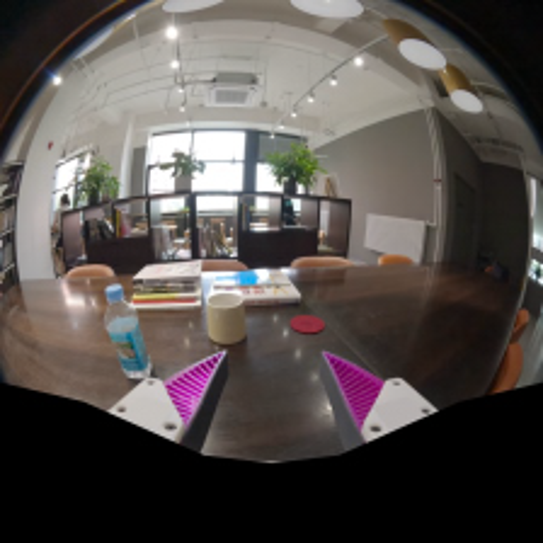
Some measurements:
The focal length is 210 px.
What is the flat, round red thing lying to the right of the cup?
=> A coaster
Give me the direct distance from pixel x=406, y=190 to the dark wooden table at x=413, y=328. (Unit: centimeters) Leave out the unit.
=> 338.3
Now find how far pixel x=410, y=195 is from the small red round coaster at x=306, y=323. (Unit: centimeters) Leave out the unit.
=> 343.6
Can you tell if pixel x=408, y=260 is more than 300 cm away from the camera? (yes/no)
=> No
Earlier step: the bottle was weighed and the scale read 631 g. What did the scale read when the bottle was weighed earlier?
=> 631 g
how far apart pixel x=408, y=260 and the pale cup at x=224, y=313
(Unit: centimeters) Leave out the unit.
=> 141.9
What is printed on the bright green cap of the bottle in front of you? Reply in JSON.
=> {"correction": "The bottle's cap is blue, not green", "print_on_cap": null}
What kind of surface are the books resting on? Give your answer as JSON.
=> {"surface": "dark wooden table"}
